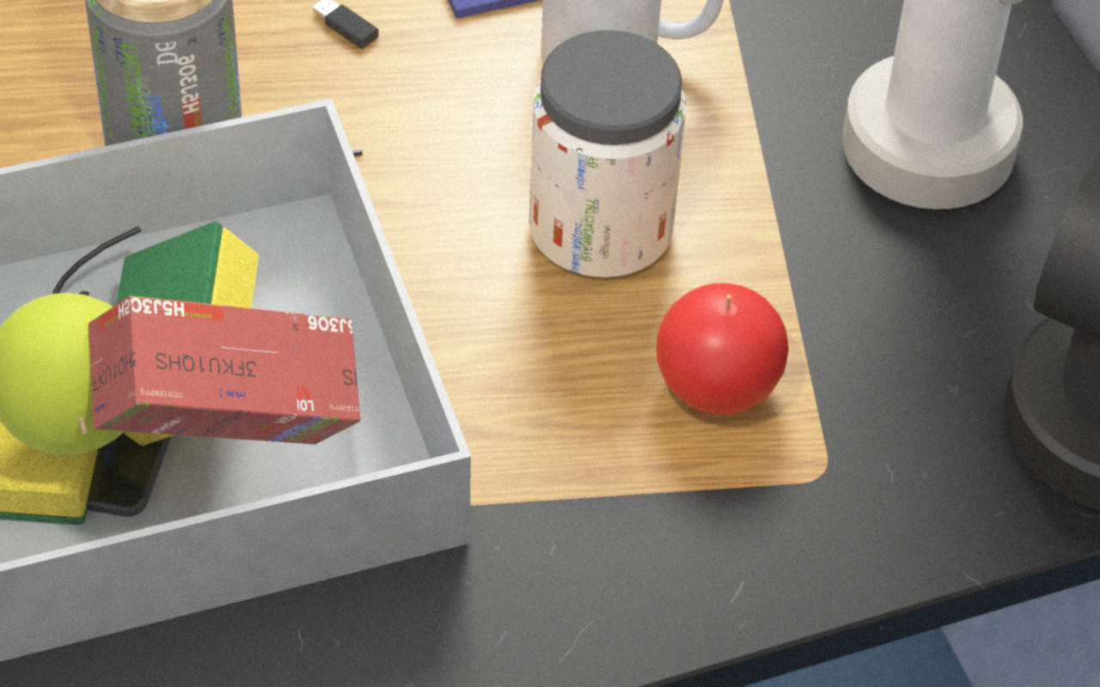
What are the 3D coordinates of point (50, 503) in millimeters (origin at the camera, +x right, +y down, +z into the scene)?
(-256, 82, 1379)

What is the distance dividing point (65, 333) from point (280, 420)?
113 millimetres

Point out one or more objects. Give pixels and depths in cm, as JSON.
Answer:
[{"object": "box", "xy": [222, 372], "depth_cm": 130.5}, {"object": "plug", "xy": [346, 23], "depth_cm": 162.8}]

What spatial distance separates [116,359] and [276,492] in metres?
0.151

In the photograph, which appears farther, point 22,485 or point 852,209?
point 852,209

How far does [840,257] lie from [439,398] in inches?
11.39

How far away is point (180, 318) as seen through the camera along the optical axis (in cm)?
130.0

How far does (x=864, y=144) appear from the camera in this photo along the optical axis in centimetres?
154.7

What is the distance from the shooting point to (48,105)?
1588 mm

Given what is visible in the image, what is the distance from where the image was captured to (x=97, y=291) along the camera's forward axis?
1.494 metres

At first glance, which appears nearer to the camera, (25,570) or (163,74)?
(25,570)

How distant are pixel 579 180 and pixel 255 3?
30.3 centimetres

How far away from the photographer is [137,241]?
4.980ft

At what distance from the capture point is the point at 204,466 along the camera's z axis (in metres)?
1.419

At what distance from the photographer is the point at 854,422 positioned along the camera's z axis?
1.457 meters

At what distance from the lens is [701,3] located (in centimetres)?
166.1

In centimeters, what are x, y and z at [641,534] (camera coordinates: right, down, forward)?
(4.8, 10.0, 140.5)
